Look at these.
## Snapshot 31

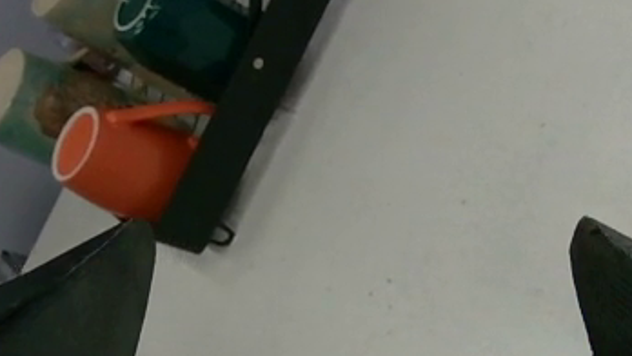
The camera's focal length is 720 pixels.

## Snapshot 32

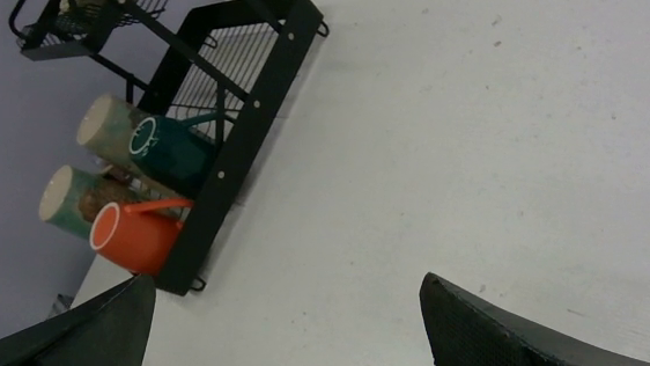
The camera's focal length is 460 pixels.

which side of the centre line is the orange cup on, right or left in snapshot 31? left
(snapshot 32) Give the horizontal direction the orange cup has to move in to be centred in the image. right
